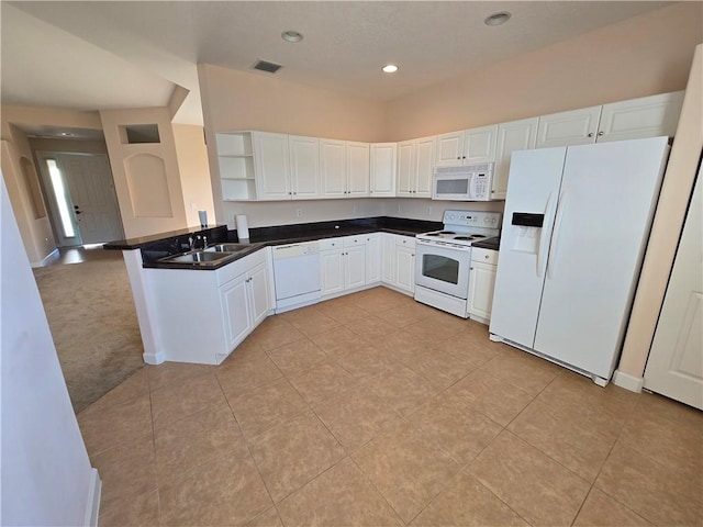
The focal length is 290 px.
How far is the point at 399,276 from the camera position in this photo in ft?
13.3

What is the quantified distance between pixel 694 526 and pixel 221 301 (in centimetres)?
300

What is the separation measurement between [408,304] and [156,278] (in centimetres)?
274

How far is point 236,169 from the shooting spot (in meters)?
3.50

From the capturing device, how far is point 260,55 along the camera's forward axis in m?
2.92

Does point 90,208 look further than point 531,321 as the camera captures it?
Yes

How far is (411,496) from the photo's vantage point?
56.8 inches

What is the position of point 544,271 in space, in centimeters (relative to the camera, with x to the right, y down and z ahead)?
(160, 7, 242)

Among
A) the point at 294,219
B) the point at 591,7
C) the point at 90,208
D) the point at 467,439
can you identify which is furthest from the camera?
the point at 90,208

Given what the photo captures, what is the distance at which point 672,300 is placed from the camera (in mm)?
1980

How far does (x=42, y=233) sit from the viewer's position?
6.11 m

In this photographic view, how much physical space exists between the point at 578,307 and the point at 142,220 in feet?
24.1

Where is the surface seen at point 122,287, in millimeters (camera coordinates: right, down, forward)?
(-3558, 367, 4520)

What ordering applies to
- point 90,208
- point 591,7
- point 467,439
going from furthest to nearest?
point 90,208
point 591,7
point 467,439

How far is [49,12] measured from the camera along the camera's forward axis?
88.5 inches

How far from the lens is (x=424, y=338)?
9.65ft

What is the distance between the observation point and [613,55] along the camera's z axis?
8.20 ft

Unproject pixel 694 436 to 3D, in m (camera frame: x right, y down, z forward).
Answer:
(2.10, 1.06, 1.78)

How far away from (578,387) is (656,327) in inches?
26.3

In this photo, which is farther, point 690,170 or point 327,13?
point 327,13

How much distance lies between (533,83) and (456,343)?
2763 millimetres

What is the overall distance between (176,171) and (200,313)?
4.66m
